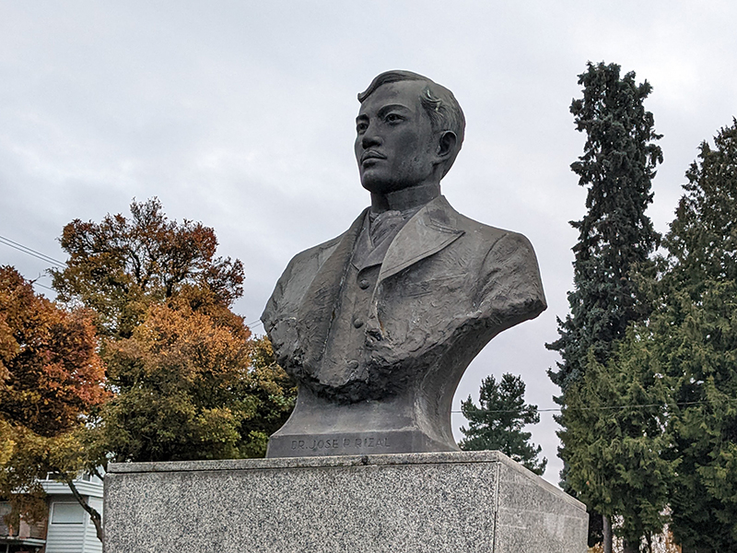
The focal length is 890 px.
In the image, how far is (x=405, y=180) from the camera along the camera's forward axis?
515 cm

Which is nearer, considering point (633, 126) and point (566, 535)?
point (566, 535)

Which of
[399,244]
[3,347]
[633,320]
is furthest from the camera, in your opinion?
[633,320]

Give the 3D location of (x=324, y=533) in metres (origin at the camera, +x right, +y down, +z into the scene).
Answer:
(-0.21, 1.22, 4.25)

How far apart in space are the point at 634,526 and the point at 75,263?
16.8 meters

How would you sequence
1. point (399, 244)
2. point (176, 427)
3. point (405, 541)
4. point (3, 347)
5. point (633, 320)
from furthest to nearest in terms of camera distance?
point (633, 320) > point (176, 427) > point (3, 347) > point (399, 244) > point (405, 541)

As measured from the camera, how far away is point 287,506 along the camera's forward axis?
14.3 feet

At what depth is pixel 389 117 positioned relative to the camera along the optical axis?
5.11 metres

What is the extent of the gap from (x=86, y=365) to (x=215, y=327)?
491 cm

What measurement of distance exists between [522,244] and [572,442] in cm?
1881

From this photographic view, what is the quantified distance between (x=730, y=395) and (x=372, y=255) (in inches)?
629

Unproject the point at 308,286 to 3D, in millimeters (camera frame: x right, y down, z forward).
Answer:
(-353, 57, 5215)

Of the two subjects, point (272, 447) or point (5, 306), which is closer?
point (272, 447)

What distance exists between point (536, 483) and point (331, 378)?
3.97 ft

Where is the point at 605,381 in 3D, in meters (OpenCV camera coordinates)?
(5.58, 2.46, 20.95)

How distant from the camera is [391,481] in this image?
13.7ft

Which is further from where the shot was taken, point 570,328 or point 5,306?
point 570,328

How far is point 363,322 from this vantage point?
484 cm

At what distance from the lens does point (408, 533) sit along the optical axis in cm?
411

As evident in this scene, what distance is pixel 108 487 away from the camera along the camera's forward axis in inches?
187

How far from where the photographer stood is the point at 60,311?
65.0ft

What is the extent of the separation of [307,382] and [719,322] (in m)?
16.8

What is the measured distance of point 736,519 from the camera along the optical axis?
18625 millimetres
